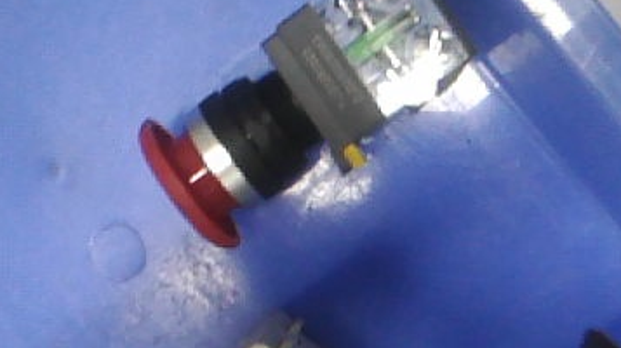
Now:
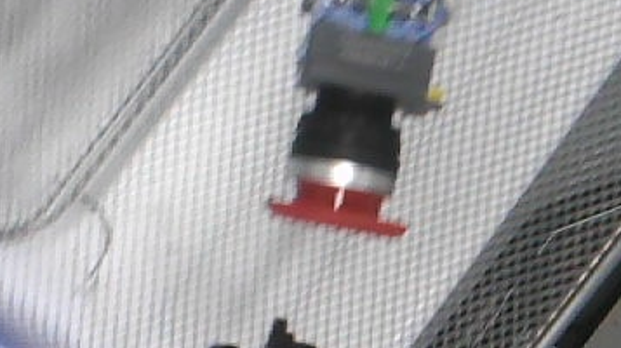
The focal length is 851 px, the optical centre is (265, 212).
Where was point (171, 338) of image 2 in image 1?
out of view
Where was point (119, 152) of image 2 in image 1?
out of view
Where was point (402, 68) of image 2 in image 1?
moved
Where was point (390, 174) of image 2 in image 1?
moved
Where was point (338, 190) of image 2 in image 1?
moved
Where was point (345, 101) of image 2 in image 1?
moved
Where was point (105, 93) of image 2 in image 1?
out of view
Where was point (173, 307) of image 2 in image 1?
out of view
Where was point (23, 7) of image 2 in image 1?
out of view
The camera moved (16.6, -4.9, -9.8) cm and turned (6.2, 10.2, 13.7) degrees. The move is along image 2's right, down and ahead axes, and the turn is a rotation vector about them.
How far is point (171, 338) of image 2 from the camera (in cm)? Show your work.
Same point in image 1: out of view, so can't triangulate
Estimated depth ~ 32.6 cm
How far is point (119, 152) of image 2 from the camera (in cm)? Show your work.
Same point in image 1: out of view, so can't triangulate
Estimated depth ~ 32.6 cm
